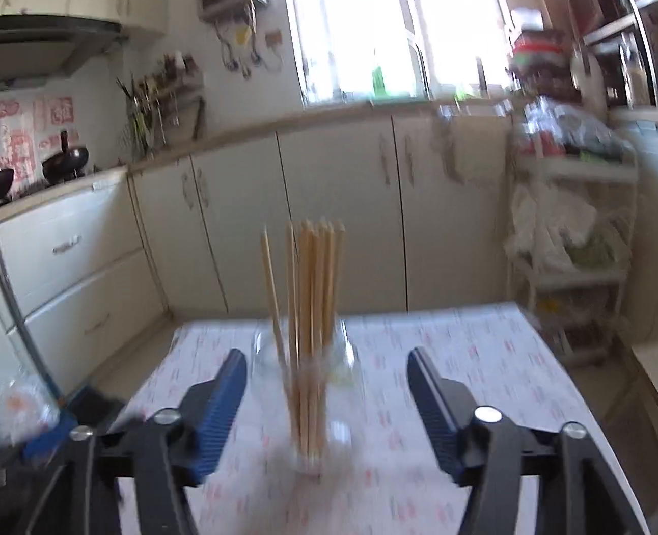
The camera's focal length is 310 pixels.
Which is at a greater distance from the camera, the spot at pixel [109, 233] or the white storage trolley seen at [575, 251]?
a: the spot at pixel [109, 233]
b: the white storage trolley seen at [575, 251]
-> a
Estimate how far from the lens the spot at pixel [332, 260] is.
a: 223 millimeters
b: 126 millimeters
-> a
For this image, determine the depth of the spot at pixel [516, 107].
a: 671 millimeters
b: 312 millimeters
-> a
